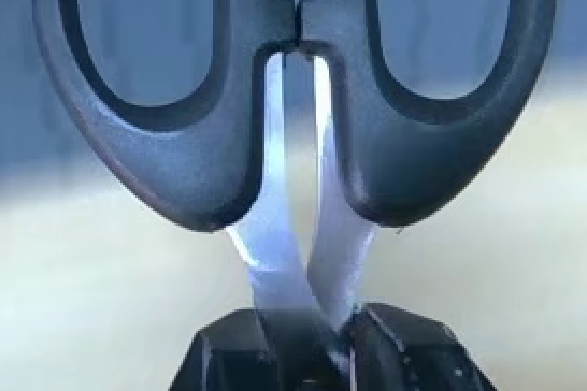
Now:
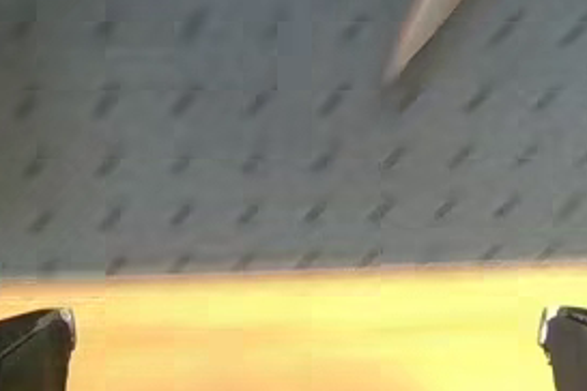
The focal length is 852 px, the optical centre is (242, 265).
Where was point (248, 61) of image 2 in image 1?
out of view
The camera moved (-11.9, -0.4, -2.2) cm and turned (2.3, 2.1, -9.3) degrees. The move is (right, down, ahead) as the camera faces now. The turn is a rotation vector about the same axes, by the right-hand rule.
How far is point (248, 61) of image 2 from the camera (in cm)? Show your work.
Match in image 1: out of view, so can't triangulate
Depth by eye ≈ 26.5 cm
